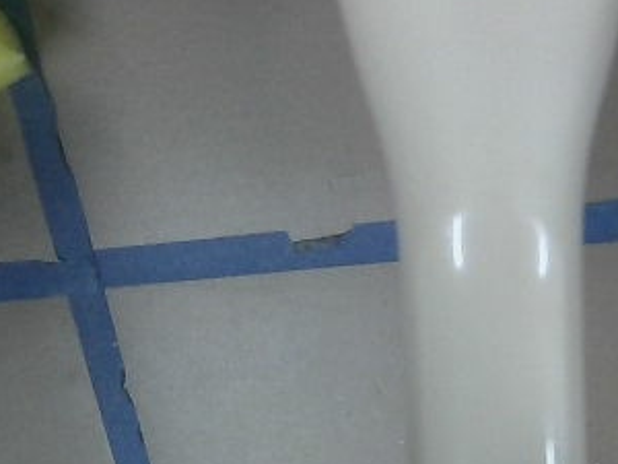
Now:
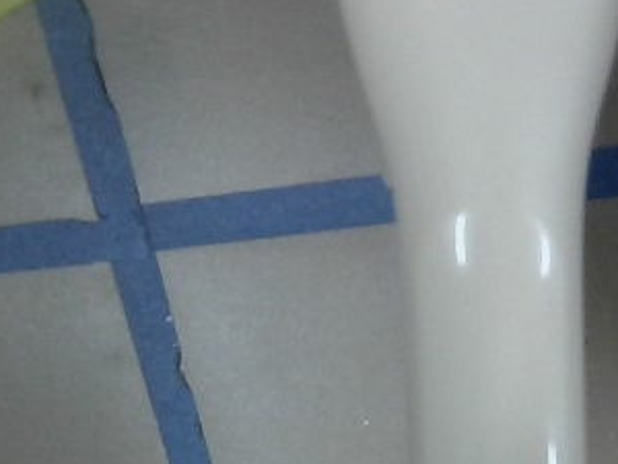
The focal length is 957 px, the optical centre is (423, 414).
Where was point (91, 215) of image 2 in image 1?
[53, 257]
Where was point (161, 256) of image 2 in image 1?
[109, 292]
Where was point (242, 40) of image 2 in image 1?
[173, 122]
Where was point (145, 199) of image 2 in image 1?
[96, 245]
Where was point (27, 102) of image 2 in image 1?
[3, 166]
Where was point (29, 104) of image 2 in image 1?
[4, 168]
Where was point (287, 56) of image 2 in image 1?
[210, 136]
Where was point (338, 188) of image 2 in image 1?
[253, 241]
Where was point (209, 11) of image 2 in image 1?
[147, 99]
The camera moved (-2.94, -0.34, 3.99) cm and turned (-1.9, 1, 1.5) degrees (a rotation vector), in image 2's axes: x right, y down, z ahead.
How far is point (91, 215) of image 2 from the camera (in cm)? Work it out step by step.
Same point in image 1: (53, 257)
Lens distortion: small
Corrected for the turn = (53, 257) rotated by (1.9, -1, -1.5) degrees = (27, 233)
Shift in x = 27 - 91 = -64 px
Pixels from centre = 27 - 423 = -396 px
Depth = (focal length * move right - pixels from centre * move ahead) / shift = (957 * (-2.94) - (-396) * 3.99) / (-64) = (-2813.58 - (-1580.04)) / (-64) = -1233.54 / (-64) = 19.3 cm
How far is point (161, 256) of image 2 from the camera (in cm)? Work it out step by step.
Same point in image 1: (109, 292)
Lens distortion: small
Corrected for the turn = (109, 292) rotated by (1.9, -1, -1.5) degrees = (85, 267)
Shift in x = 85 - 161 = -76 px
Pixels from centre = 85 - 423 = -338 px
Depth = (focal length * move right - pixels from centre * move ahead) / shift = (957 * (-2.94) - (-338) * 3.99) / (-76) = (-2813.58 - (-1348.62)) / (-76) = -1464.96 / (-76) = 19.3 cm
